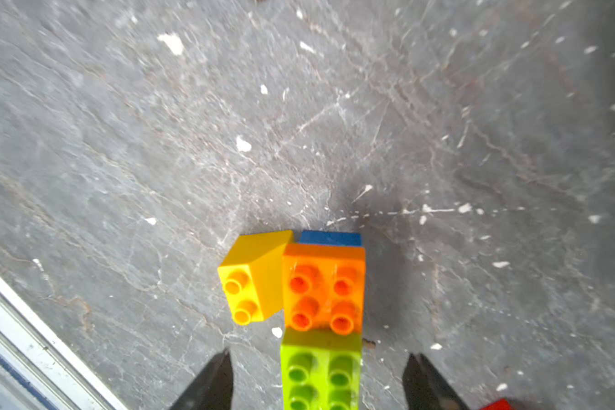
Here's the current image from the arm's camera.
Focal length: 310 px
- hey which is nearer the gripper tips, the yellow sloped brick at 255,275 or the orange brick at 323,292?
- the orange brick
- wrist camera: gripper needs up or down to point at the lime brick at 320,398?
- down
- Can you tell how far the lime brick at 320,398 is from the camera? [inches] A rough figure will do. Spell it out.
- five inches
